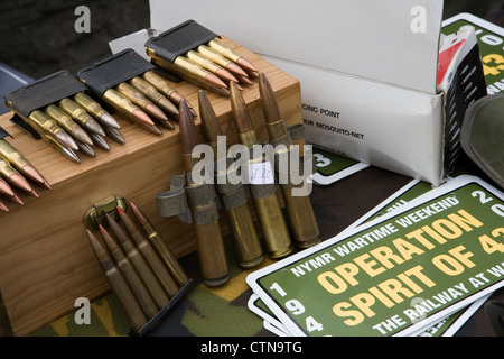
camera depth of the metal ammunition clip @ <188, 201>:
0.718 metres.
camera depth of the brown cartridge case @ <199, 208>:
0.717 metres.
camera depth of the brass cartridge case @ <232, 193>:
0.727 metres.
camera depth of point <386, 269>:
0.730 metres.
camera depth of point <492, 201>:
0.784 metres.
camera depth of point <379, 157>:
0.835 metres.
